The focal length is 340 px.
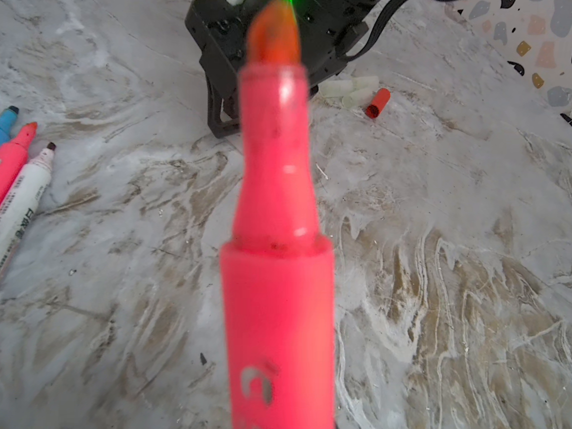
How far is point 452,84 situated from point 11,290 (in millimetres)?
530

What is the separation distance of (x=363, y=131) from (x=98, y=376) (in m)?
0.31

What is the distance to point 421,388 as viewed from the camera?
0.22m

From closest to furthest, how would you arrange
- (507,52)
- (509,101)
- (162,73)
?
(162,73)
(509,101)
(507,52)

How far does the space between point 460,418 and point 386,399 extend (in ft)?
0.18

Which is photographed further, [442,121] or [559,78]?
[559,78]

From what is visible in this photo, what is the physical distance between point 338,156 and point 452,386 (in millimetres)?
204

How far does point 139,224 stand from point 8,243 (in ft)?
0.22

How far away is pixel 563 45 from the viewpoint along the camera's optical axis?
586 millimetres

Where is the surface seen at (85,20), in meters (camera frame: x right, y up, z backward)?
(-0.181, 0.162, -0.325)

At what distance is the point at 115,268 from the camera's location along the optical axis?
20.9cm

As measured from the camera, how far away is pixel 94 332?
186 mm

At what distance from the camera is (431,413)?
0.704 ft

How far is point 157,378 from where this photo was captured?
182mm

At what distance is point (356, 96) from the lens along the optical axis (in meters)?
0.37

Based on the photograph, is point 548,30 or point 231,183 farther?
point 548,30

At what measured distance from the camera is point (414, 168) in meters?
0.35

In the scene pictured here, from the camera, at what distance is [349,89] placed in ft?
1.23

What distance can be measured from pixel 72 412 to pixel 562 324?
383 millimetres

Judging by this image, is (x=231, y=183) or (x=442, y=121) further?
(x=442, y=121)

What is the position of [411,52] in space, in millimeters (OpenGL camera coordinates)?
(180, 214, -502)

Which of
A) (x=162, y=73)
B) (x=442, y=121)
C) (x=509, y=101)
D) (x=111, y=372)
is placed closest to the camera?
(x=111, y=372)

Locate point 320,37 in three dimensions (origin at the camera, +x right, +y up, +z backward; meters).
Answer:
(0.019, 0.086, -0.187)
